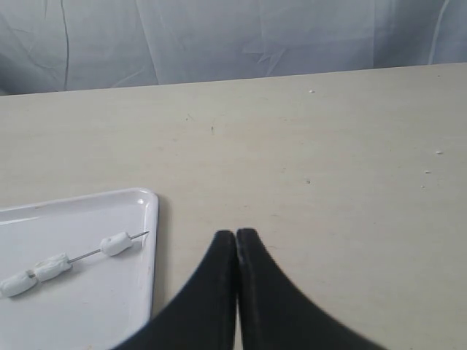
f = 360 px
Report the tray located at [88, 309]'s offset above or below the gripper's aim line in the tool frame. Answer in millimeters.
Down: 153 millimeters.
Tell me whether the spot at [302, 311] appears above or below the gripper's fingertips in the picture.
Below.
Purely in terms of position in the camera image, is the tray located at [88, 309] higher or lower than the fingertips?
Lower.
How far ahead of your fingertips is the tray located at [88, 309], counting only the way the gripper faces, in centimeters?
About 14.5 centimeters.
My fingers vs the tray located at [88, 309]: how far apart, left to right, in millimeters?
Left: 122 millimeters.
